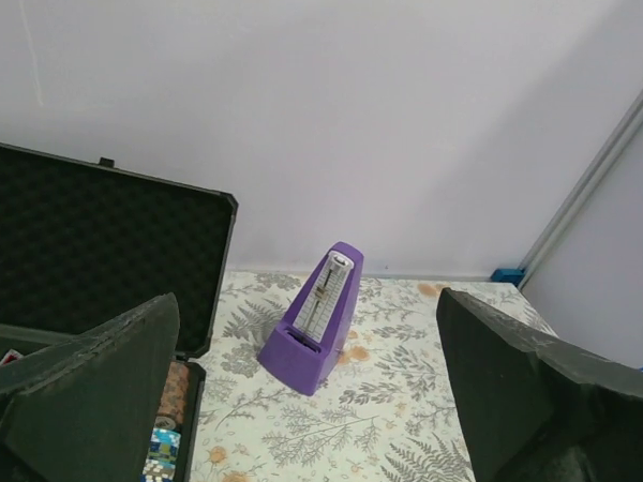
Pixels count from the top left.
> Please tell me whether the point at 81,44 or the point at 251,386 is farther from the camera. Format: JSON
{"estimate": "point at 251,386"}
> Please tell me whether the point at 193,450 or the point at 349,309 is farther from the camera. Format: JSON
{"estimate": "point at 349,309"}
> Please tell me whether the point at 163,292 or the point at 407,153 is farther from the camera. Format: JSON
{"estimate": "point at 407,153"}
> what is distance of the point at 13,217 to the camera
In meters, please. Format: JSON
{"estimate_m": 0.525}
